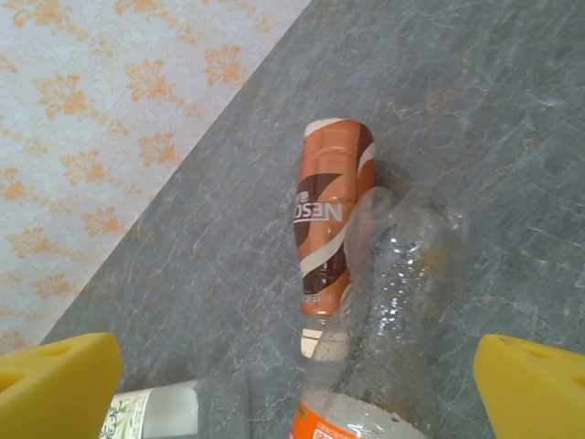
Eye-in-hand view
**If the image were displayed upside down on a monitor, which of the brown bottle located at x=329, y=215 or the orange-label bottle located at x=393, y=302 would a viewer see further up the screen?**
The orange-label bottle.

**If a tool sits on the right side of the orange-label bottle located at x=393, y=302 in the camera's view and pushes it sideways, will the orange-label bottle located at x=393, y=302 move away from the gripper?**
No.

